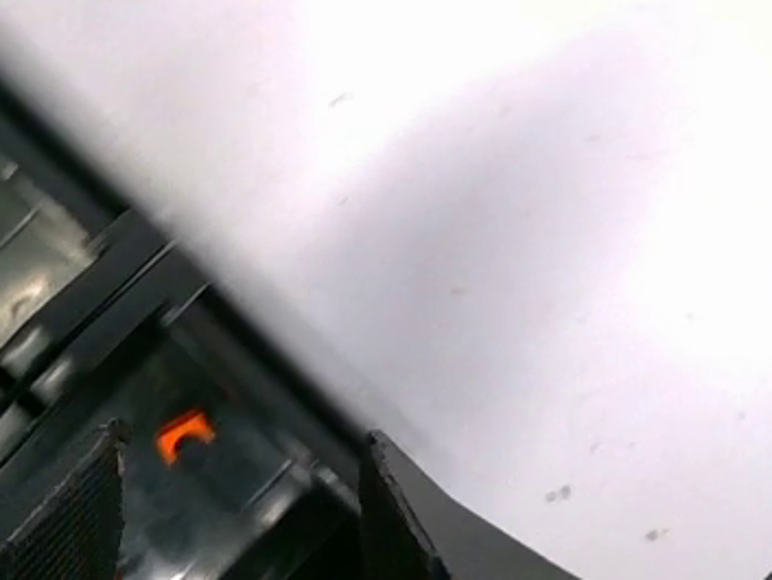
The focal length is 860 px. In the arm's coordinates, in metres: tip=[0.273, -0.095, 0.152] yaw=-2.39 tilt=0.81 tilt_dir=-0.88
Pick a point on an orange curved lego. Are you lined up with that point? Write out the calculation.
Orange curved lego: pixel (191, 425)
Where the gripper would land if lowered straight down: (230, 374)
Gap right in the image ≈ -0.012 m
Gap up in the image ≈ -0.020 m
Image right, in the arm's axes = (cos(yaw), sin(yaw)) = (cos(-2.39), sin(-2.39)) = (-0.731, -0.683)
Image up, in the arm's axes = (-sin(yaw), cos(yaw)) = (0.683, -0.731)
Move = gap right × image right + gap up × image up = -0.012 × (-0.731, -0.683) + (-0.020) × (0.683, -0.731) = (-0.005, 0.023) m
Goal = tip + move = (0.273, -0.095) + (-0.005, 0.023) = (0.268, -0.072) m
Length of the move = √((-0.005)² + 0.023²) = 0.024 m
Lined up (within 0.02 m)? 0.024 ≥ 0.02, so no
